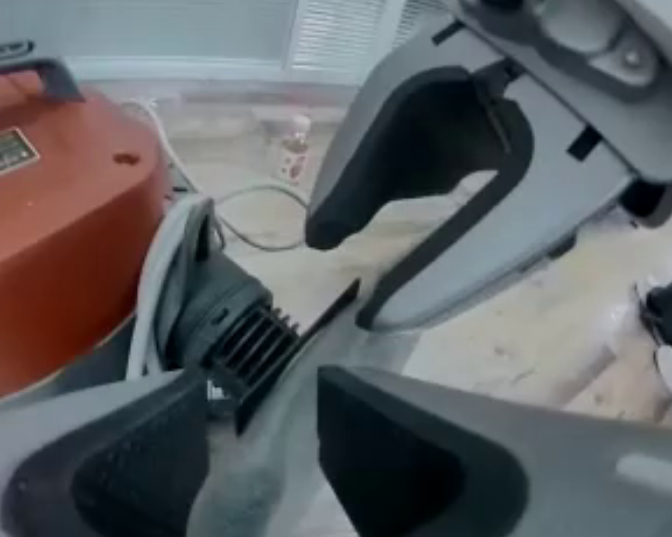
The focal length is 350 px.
more distant: point (176, 332) or point (113, 162) = Point (176, 332)
distance from point (208, 190) to point (178, 47) = 64.5 centimeters
closest to lens, point (474, 40) or point (208, 190) = Point (474, 40)
point (113, 162) to point (176, 332) straight line = 8.3 centimeters
depth at point (15, 169) = 10.7 centimeters
